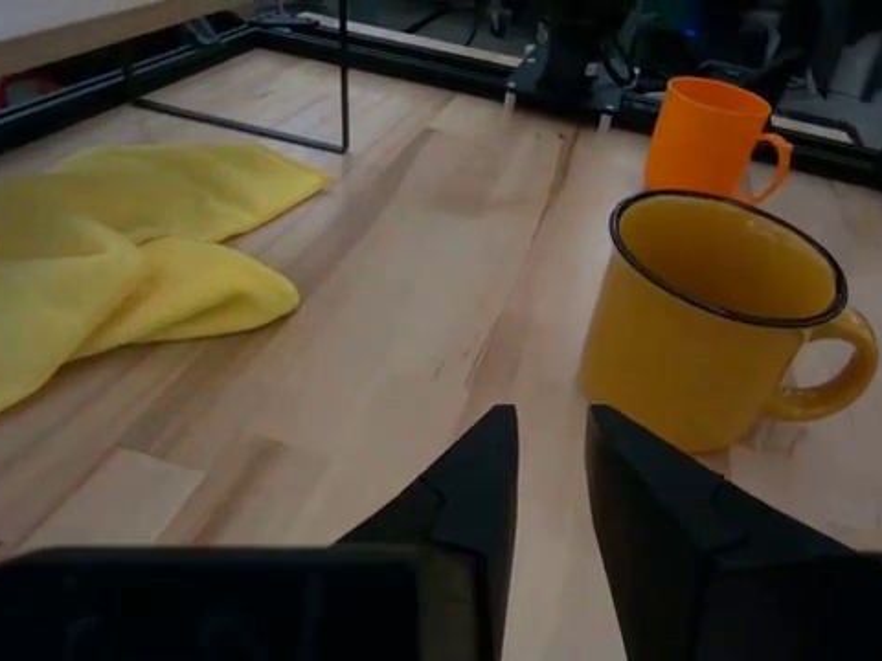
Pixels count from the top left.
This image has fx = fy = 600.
The width across the amber mug near x=710, y=314 works out to 14 cm.
